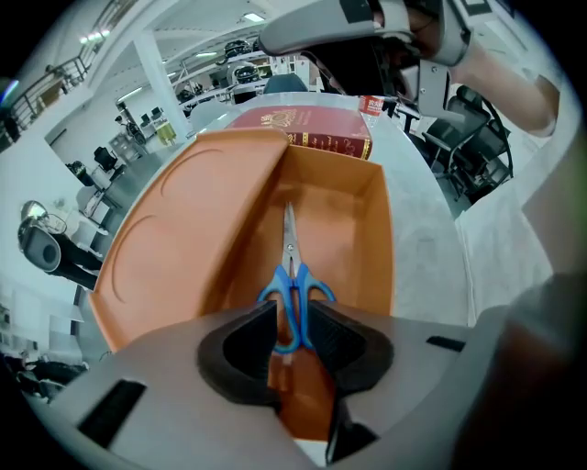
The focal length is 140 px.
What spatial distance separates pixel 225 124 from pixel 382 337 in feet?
2.039

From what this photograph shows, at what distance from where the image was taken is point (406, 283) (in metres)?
0.129

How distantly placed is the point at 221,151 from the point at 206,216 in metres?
0.092

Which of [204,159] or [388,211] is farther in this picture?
[204,159]

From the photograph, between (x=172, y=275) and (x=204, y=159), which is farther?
(x=204, y=159)

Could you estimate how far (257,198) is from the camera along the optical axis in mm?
118

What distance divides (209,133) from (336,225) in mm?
206

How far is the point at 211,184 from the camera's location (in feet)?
0.378

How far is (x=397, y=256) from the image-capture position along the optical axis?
0.145m

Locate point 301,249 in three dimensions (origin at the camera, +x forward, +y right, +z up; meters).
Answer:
(0.143, 0.007, -0.015)

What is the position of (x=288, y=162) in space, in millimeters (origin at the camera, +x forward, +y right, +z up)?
(160, -8, 89)

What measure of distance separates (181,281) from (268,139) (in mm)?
163

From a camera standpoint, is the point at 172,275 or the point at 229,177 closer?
the point at 172,275

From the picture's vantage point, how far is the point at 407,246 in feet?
0.490

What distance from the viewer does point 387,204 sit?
110mm

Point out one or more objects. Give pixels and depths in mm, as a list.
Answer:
- orange container (182, 220): 99 mm

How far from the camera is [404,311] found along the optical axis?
11.5 cm

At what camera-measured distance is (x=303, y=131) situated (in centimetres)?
19.0
